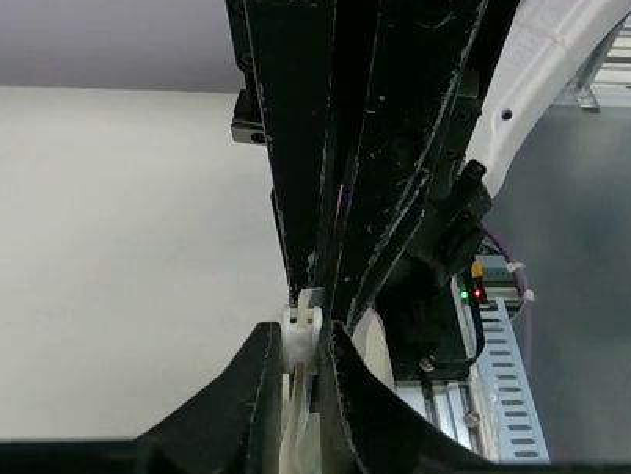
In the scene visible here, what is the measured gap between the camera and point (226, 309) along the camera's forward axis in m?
0.511

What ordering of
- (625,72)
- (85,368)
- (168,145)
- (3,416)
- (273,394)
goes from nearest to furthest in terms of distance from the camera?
(273,394), (3,416), (85,368), (168,145), (625,72)

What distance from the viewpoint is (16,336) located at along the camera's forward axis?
47.4cm

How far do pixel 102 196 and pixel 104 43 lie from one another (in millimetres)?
201

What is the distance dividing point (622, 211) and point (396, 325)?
0.292 meters

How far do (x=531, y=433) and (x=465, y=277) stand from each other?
0.144 meters

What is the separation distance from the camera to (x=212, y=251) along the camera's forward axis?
1.793 feet

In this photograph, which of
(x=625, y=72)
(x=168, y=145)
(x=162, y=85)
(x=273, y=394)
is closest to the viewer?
(x=273, y=394)

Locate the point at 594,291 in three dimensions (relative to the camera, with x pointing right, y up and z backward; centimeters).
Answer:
(25.3, -5.0, -56.1)

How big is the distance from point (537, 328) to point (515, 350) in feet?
0.110

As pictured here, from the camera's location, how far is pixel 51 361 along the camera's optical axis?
46.3 cm

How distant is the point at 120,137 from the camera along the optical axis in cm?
62.6

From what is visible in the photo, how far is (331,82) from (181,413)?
0.290 ft

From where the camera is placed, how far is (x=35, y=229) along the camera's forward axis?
54.1 centimetres

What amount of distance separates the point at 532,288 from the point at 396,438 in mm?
513

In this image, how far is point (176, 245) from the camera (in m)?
0.546

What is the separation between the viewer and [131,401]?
17.75 inches

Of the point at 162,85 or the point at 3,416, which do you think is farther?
the point at 162,85

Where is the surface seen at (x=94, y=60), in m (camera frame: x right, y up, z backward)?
(-0.247, 0.197, -0.684)

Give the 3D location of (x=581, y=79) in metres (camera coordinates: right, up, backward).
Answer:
(0.321, 0.190, -0.756)

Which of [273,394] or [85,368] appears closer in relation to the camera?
[273,394]

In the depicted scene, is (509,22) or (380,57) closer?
(380,57)

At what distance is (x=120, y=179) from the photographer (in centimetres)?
58.9
